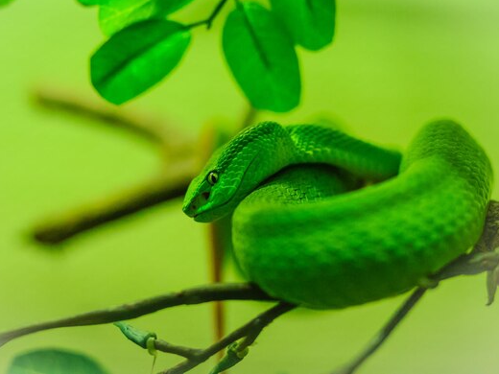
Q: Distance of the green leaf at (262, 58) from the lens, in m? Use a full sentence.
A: Relative to the camera, the green leaf at (262, 58) sits at a depth of 0.303 m.
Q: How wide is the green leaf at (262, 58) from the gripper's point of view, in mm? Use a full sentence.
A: To grasp the green leaf at (262, 58), the gripper must open about 24 mm.
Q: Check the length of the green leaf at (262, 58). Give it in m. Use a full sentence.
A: End to end, the green leaf at (262, 58) spans about 0.042 m.
